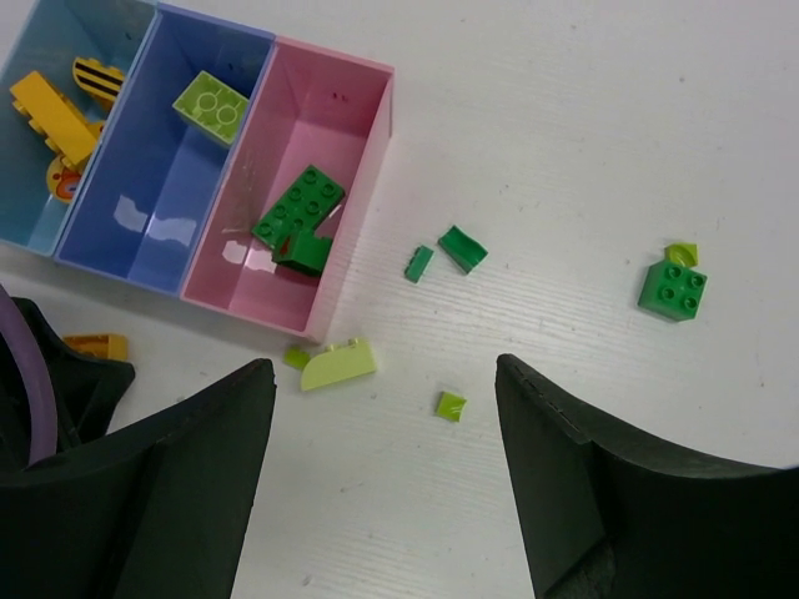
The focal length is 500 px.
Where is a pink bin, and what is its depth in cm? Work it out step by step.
Location: (320, 112)
Opposite edges: (252, 320), (338, 53)
Size in pixels = sqrt((338 - 252)^2 + (320 - 53)^2) = 281 px
Actual size ≈ 17.8 cm
Depth = focal length * actual size / size in pixels = 500 * 17.8 / 281 = 31.7 cm
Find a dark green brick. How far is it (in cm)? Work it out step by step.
Location: (672, 290)
Opposite edges: (664, 316), (681, 266)
Size in pixels = sqrt((681 - 664)^2 + (316 - 266)^2) = 53 px
Actual size ≈ 3.5 cm
Depth = focal length * actual size / size in pixels = 500 * 3.5 / 53 = 33.0 cm
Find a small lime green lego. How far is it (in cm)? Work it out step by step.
Location: (342, 362)
Opposite edges: (303, 372), (371, 353)
Size in pixels = sqrt((371 - 303)^2 + (372 - 353)^2) = 71 px
Actual size ≈ 4.4 cm
Depth = focal length * actual size / size in pixels = 500 * 4.4 / 71 = 31.0 cm
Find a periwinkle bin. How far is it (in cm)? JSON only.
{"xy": [134, 230], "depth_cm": 33.1}
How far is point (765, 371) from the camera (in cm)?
34.1
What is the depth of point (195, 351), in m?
0.335
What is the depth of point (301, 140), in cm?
35.8
